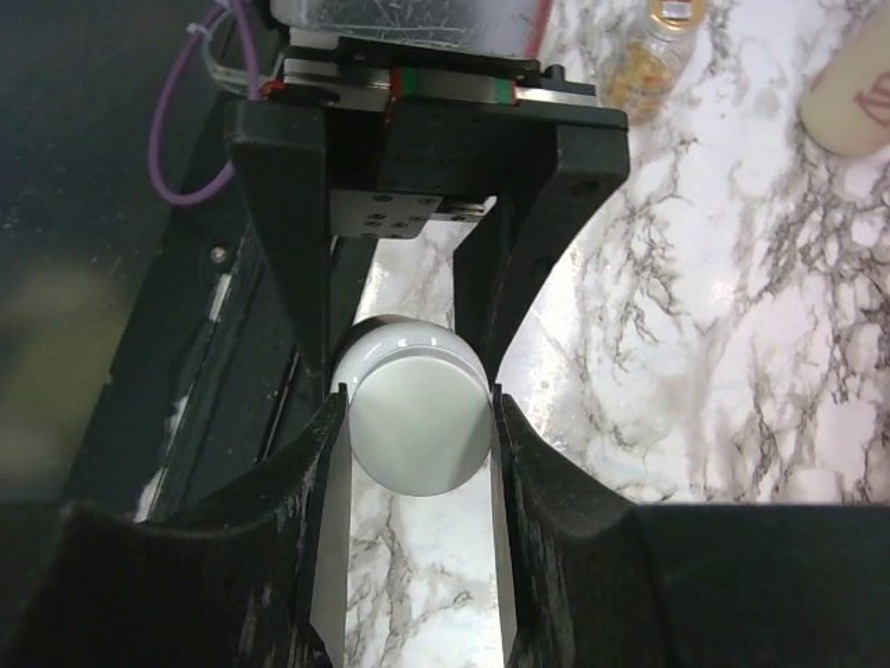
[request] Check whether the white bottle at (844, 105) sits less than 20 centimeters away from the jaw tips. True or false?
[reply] False.
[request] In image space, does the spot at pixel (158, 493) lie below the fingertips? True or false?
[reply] True.
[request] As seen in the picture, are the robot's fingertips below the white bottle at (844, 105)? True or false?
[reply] True.
